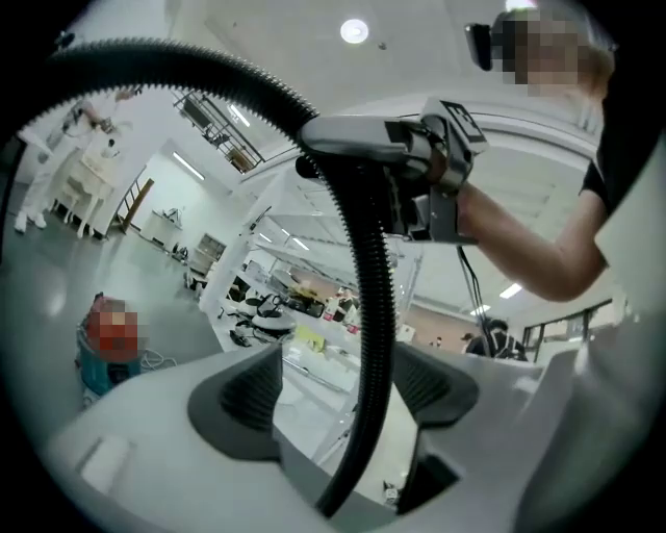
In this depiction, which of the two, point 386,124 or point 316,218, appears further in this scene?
point 316,218

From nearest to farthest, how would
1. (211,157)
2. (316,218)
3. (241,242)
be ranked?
1. (316,218)
2. (241,242)
3. (211,157)

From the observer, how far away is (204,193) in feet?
12.738

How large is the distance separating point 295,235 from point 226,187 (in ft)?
14.076

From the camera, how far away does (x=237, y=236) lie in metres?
1.897

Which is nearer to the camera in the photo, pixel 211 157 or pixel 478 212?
pixel 478 212

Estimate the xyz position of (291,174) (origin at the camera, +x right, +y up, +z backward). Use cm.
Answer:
(-74.7, 153.0, -232.6)

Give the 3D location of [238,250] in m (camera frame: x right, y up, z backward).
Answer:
(-1.332, 0.222, -1.922)

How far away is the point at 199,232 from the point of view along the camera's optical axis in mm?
4047

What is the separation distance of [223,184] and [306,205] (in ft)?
11.751

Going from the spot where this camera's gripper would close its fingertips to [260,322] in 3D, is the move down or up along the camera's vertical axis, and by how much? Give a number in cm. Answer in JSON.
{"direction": "down", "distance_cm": 42.1}

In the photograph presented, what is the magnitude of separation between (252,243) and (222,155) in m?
3.534

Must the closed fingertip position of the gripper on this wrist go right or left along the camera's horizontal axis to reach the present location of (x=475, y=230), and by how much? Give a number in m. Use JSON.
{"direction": "right", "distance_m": 0.140}

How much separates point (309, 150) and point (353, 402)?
38.60 inches

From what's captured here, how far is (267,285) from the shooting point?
172.3 cm

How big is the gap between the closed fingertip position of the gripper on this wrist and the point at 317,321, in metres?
1.069

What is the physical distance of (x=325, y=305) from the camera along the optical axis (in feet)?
4.077

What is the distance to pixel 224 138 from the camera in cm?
330.5

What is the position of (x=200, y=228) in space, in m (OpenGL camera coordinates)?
(-4.408, 1.236, -4.050)

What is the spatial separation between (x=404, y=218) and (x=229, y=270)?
2.294 metres

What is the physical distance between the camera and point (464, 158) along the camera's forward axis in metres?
0.106

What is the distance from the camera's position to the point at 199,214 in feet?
12.882

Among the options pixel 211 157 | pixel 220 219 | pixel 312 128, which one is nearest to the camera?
pixel 312 128

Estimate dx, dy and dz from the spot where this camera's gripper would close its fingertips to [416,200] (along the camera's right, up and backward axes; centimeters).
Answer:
(6.6, 11.5, -2.0)

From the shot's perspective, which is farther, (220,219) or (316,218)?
(220,219)

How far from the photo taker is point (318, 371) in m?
1.075

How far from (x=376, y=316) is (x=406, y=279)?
0.798 m
